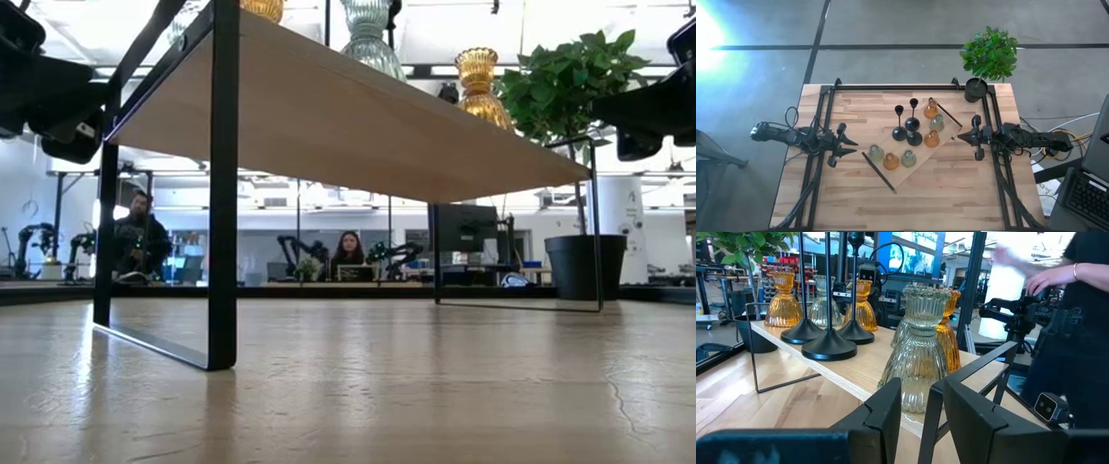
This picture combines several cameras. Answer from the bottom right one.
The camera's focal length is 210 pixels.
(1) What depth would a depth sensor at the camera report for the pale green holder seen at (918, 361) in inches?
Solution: Approx. 6.2 inches.
